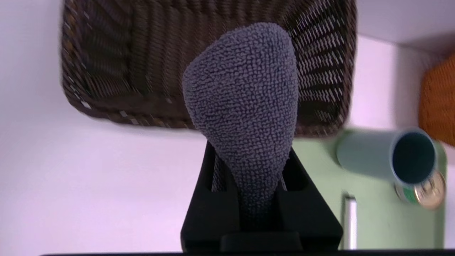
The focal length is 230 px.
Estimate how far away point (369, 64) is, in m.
0.41
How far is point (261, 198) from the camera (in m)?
0.09
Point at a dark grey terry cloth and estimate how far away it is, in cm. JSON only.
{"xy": [240, 80], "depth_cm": 7.5}
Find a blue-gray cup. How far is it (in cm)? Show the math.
Pixel: (383, 159)
Opposite edges: (385, 131), (387, 180)
Apparent size = sqrt((387 - 385)^2 + (180 - 131)^2) = 49 px
Real size ≈ 6.3 cm
Distance from the camera = focal length * real size / apparent size = 230 * 6.3 / 49 = 29.6 cm
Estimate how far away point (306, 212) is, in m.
0.08
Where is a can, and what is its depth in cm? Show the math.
Pixel: (425, 195)
Opposite edges: (403, 200), (445, 187)
Apparent size = sqrt((445 - 403)^2 + (200 - 187)^2) = 44 px
Real size ≈ 6.9 cm
Distance from the camera = focal length * real size / apparent size = 230 * 6.9 / 44 = 36.1 cm
